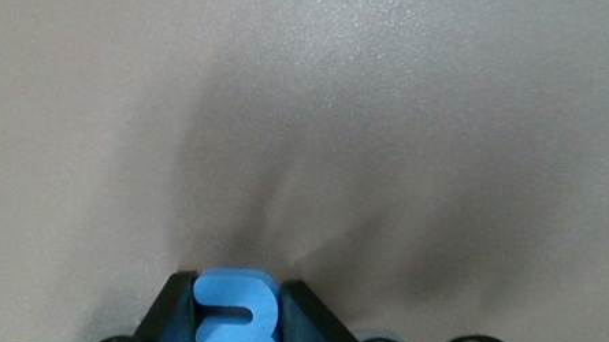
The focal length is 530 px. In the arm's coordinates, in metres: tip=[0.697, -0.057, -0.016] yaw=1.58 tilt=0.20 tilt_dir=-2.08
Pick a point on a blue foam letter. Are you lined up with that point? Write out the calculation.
Blue foam letter: pixel (236, 339)
Where the gripper would land: (240, 302)
Error right in the picture ≈ 0.003 m
Error up in the picture ≈ -0.003 m
Picture right, in the arm's axes = (cos(yaw), sin(yaw)) = (cos(1.58), sin(1.58)) = (-0.009, 1.000)
Picture up, in the arm's axes = (-sin(yaw), cos(yaw)) = (-1.000, -0.009)
Move = error right × picture right + error up × picture up = 0.003 × (-0.009, 1.000) + (-0.003) × (-1.000, -0.009) = (0.003, 0.003) m
Target = tip + move = (0.697, -0.057) + (0.003, 0.003) = (0.700, -0.054) m
Length of the move = √(0.003² + 0.003²) = 0.004 m
Lined up (within 0.02 m)? 0.004 < 0.02, so yes
